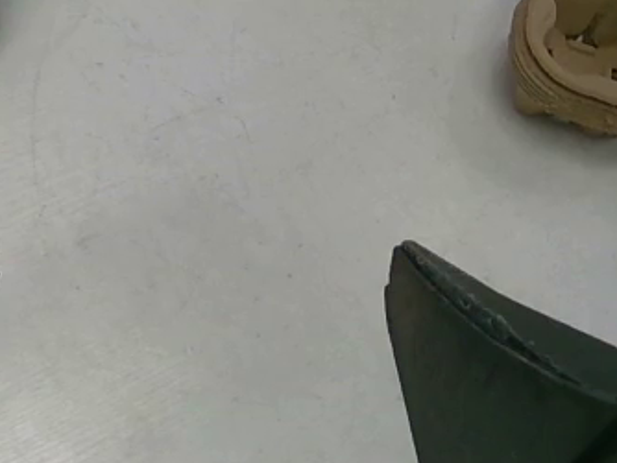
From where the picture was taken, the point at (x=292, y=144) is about 455 millimeters away.
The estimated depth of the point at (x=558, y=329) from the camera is 102 millimeters.
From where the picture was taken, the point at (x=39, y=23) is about 449 millimeters away.
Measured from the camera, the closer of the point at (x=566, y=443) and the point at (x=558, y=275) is the point at (x=566, y=443).
